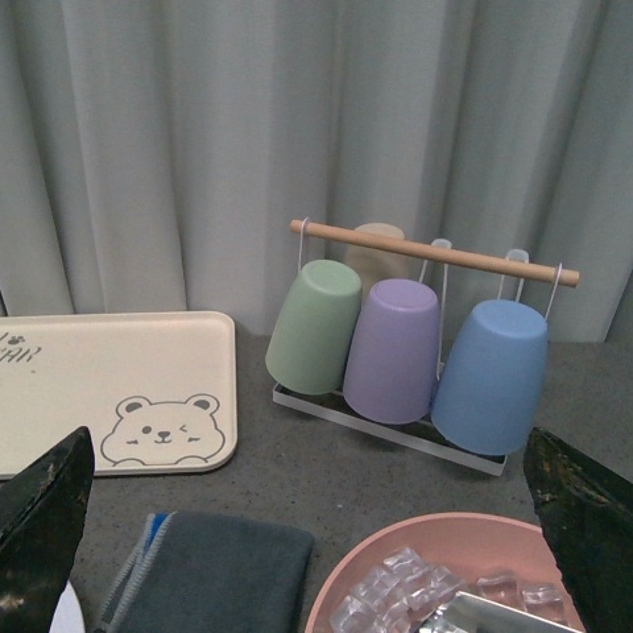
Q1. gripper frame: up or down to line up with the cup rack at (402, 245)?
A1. You'd move down.

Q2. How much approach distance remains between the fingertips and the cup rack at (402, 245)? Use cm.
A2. 37.2 centimetres or so.

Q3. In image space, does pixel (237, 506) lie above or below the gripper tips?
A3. In the image, pixel (237, 506) is below the gripper tips.

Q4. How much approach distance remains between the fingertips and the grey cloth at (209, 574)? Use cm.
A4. 15.2 centimetres or so.

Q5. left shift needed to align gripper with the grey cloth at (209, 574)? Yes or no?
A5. yes

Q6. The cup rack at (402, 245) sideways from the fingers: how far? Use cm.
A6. Estimate: 12.5 centimetres right.

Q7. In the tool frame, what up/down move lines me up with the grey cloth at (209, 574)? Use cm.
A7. Move 26.4 centimetres down.

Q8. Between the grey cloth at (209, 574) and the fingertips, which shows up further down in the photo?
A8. In the photo, the grey cloth at (209, 574) appears further down.

